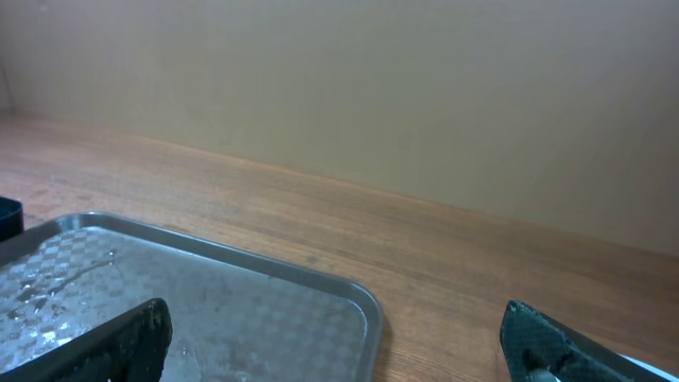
Q: The gripper needs to line up with the tray at [277, 322]; what side-to-side move does that take?
A: The lateral move that lines the hand up with the tray at [277, 322] is 5.8 cm left.
Q: How much more forward travel do the fingers need to be level with the tray at [277, 322]?
A: Depth-wise, along the approach, the tray at [277, 322] lies in front of the fingers by 17.4 cm.
Q: Up or down relative to the camera picture to get the arm pointing at the tray at [277, 322]?
A: Judging by the wrist camera, the tool tip reaches alignment with the tray at [277, 322] by moving down.
